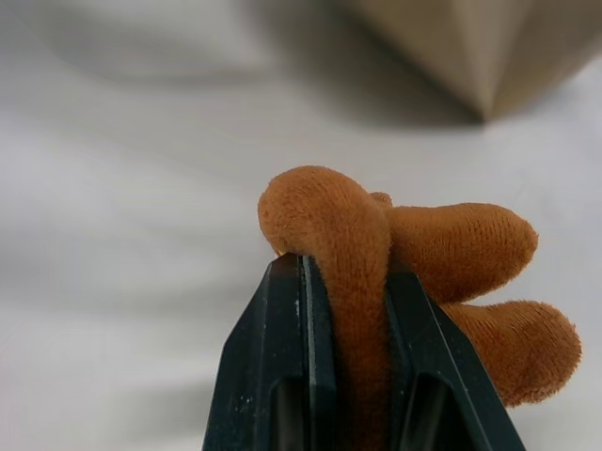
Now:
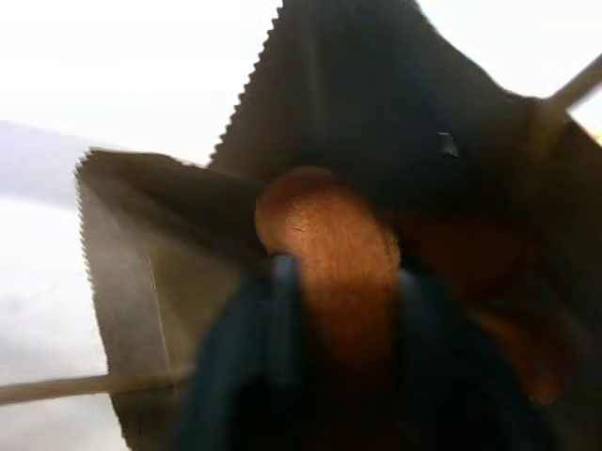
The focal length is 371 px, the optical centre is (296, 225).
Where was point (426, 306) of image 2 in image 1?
on the gripper
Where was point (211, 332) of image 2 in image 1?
on the gripper
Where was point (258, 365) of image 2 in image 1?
on the gripper
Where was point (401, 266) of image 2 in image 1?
on the gripper
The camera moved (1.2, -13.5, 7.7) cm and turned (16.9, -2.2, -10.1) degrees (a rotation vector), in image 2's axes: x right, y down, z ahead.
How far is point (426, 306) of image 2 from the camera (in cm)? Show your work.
In image 1: it moves with the camera, so can't triangulate
Depth by eye ≈ 7.0 cm
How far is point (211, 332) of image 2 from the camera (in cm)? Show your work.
In image 1: it moves with the camera, so can't triangulate
Depth by eye ≈ 7.6 cm
